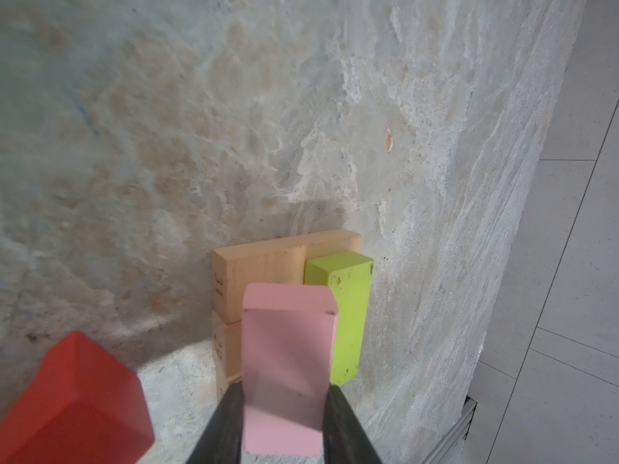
Q1. distance from camera to the pink bar at (288, 341)? I need it in inches. Answer in a sentence.
A1. The distance between the lens and the pink bar at (288, 341) is 3.1 in.

Q2. What's the spatial distance between the spot at (583, 194) and the pink bar at (288, 341)? I need it in inches. Answer in a sentence.
A2. The spot at (583, 194) and the pink bar at (288, 341) sit about 20.0 in from each other.

Q3. For this image, is the spot at (25, 326) less than 6 in away from the camera? True or false?
A3. true

Q4. The spot at (92, 372) — depth? I need it in inches. Answer in a sentence.
A4. Seen from the camera, the spot at (92, 372) lies at a depth of 2.5 in.

Q5. Estimate, in the real 3D scene, the distance from the spot at (25, 326) to the spot at (92, 372). I need it in inches. Answer in a sentence.
A5. A string stretched from the spot at (25, 326) to the spot at (92, 372) would measure 1.0 in.

Q6. How long would a straight line from the spot at (453, 284) to the spot at (313, 173) be? I need it in inches. Answer in a sentence.
A6. Measured in 3D, the distance from the spot at (453, 284) to the spot at (313, 173) is 9.3 in.

Q7. The spot at (313, 173) vs the spot at (182, 343), which is nearer the lens? Answer in a sentence.
A7. Comparing the spot at (313, 173) with the spot at (182, 343), the nearer to the camera is the spot at (182, 343).

